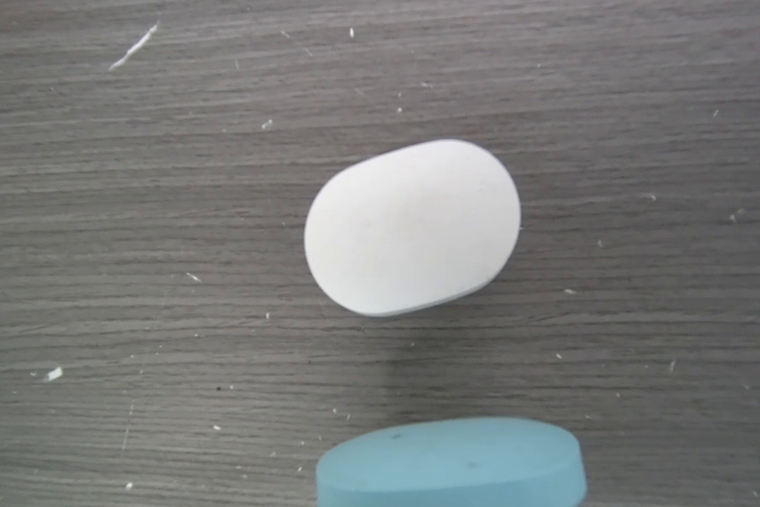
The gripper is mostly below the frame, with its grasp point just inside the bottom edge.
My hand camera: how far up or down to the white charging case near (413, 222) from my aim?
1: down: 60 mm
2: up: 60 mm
2
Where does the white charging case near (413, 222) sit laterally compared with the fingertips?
Right: 4 mm
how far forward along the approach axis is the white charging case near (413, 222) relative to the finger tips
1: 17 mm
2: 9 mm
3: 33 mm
3
